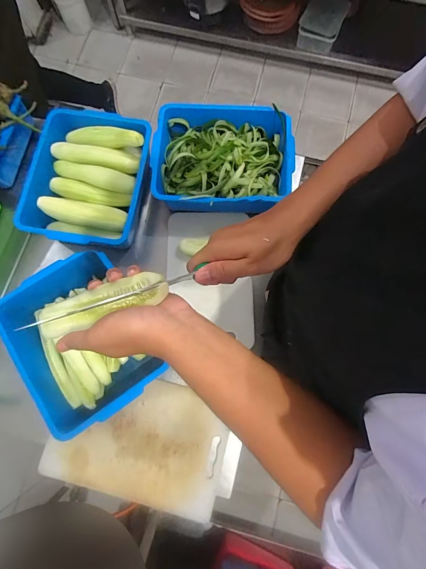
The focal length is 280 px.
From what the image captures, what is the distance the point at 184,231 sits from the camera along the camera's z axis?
0.702 m

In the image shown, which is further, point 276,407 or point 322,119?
point 322,119

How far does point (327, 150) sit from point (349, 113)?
0.841 ft

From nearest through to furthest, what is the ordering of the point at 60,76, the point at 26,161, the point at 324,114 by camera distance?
1. the point at 26,161
2. the point at 60,76
3. the point at 324,114

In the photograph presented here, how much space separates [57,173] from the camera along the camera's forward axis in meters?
0.635

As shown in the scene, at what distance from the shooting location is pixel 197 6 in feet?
5.356

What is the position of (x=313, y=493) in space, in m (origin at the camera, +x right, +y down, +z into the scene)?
(0.094, 0.197, 0.267)

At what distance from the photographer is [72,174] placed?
0.633m

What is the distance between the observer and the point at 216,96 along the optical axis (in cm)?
187.9

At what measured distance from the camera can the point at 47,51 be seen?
1791mm

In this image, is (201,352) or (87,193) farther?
(87,193)

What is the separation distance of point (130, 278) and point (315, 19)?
220.3 centimetres

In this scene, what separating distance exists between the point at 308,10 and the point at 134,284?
2.196 m

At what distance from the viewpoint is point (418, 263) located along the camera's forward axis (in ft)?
0.975

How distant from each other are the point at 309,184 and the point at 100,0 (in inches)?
95.42

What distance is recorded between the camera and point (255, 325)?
639mm

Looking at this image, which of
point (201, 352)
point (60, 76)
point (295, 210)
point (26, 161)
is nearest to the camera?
point (201, 352)

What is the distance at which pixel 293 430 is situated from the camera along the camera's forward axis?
0.916ft

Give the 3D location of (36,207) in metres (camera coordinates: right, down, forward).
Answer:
(-0.377, -0.163, 0.605)

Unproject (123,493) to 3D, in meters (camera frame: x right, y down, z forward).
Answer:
(-0.174, 0.407, 0.555)

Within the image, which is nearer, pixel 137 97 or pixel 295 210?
pixel 295 210

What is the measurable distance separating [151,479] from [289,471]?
1.323 ft

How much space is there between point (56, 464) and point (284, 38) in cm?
232.6
